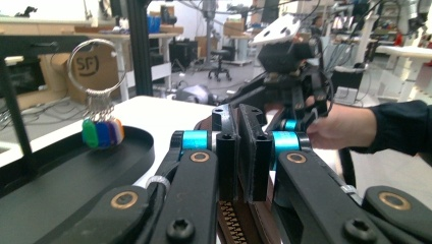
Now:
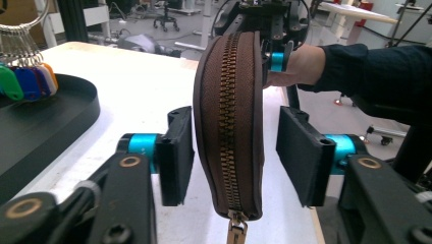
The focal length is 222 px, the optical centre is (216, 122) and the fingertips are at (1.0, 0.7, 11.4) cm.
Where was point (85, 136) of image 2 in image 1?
[140, 181]
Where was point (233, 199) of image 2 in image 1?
out of view
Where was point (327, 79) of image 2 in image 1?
[383, 141]
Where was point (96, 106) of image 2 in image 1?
[152, 154]
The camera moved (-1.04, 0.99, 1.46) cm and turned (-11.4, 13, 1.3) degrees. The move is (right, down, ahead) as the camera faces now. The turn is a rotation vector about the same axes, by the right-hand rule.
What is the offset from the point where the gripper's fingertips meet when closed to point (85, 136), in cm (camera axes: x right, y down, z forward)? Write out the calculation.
Same point in image 1: (140, 181)
Lens distortion: small
Corrected for the turn = (140, 181) rotated by (11.4, -13, -1.3) degrees = (83, 142)
Parallax in y = 142 − 136 = 6 px, too small to triangulate
Depth by eye ≈ 28.0 cm
Right of the camera ≈ -16.7 cm
Down from the camera ≈ 1.9 cm
From the fingertips = (right, down, depth) − fingertips = (-16.7, 1.9, 28.0) − (1.0, 0.7, 11.4) = (-17.7, 1.2, 16.6) cm
If I closed now, would that point be between the fingertips? no
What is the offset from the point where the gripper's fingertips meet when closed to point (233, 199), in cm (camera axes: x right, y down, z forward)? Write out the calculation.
Same point in image 1: out of view, so can't triangulate
Depth by eye ≈ 10.1 cm
Right of the camera = (x − centre x) × depth ÷ focal length = (233 − 216) × 10.1 ÷ 222 = 0.8 cm
Down from the camera = (y − centre y) × depth ÷ focal length = (199 − 122) × 10.1 ÷ 222 = 3.5 cm
From the fingertips = (right, down, depth) − fingertips = (0.8, 3.5, 10.1) − (1.0, 0.7, 11.4) = (-0.2, 2.8, -1.3) cm
If I closed now, would that point be between the fingertips? no
